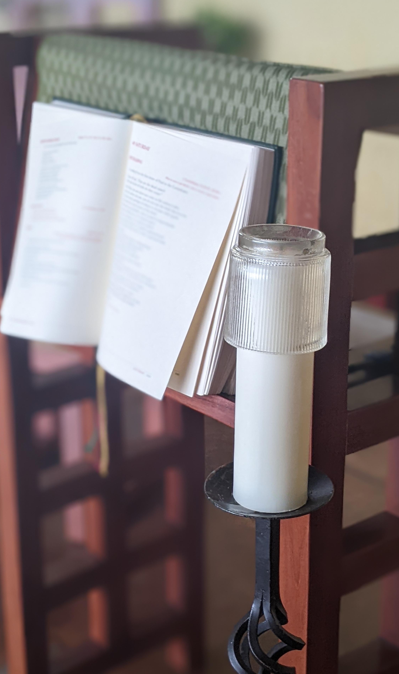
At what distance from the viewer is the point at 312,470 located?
25.8 inches

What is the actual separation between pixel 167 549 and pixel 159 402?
1.02ft

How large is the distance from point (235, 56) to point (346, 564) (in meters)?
0.54

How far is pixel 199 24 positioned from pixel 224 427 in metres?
1.26

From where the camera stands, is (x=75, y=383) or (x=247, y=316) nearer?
(x=247, y=316)

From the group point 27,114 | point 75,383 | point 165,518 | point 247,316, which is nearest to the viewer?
point 247,316

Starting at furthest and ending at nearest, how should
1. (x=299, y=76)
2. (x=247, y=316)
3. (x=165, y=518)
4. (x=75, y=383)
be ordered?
(x=165, y=518), (x=75, y=383), (x=299, y=76), (x=247, y=316)

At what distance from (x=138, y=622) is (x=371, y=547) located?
35.9 inches

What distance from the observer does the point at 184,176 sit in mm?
740

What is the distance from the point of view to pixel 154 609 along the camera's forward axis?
1669 millimetres

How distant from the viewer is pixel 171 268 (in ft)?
2.48

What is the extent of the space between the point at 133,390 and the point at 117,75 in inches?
28.9

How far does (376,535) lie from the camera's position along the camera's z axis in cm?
84

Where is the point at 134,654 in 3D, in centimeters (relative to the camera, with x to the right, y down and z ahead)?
(-13, 64, 154)

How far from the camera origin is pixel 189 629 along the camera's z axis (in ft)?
5.21

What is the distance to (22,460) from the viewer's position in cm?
123

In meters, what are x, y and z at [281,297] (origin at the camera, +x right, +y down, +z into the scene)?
(0.06, -0.03, 0.55)

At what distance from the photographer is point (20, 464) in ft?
4.03

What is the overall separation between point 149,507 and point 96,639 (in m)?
0.65

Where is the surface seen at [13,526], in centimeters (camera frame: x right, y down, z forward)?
(-31, 31, 126)

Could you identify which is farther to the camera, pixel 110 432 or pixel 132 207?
pixel 110 432

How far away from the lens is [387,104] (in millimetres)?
639

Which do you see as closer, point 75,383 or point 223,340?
point 223,340
